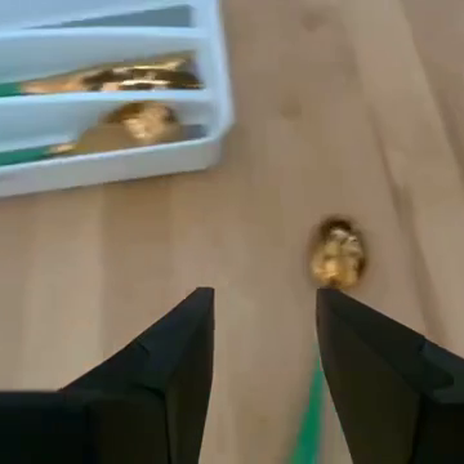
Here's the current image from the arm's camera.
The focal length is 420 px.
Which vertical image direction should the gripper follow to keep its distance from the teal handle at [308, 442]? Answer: Up
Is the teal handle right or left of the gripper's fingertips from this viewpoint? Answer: Right
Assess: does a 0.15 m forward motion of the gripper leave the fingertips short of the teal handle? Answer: No
